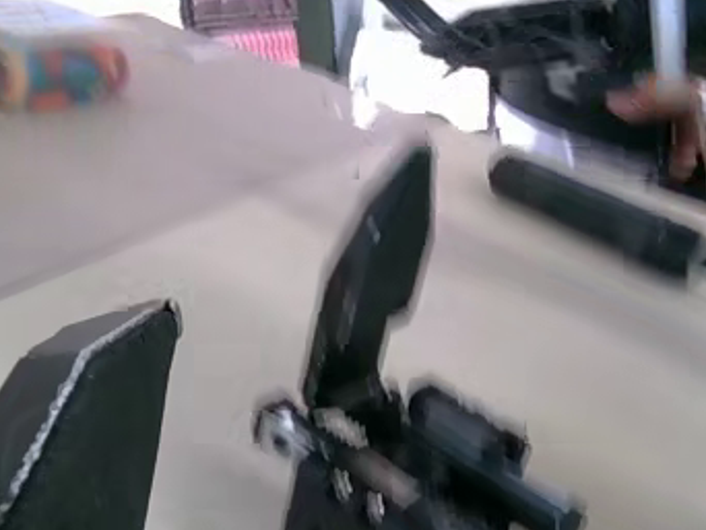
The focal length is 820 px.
Estimate the camera's range to the spot at 281,5.

The spot at 281,5 sits about 121.8 cm away.

How much further from the lens than the spot at 638,242 is the spot at 118,50?

8.8 cm, approximately.

Which is the more faraway one, the spot at 89,392 or the spot at 358,93?

The spot at 358,93 is more distant.

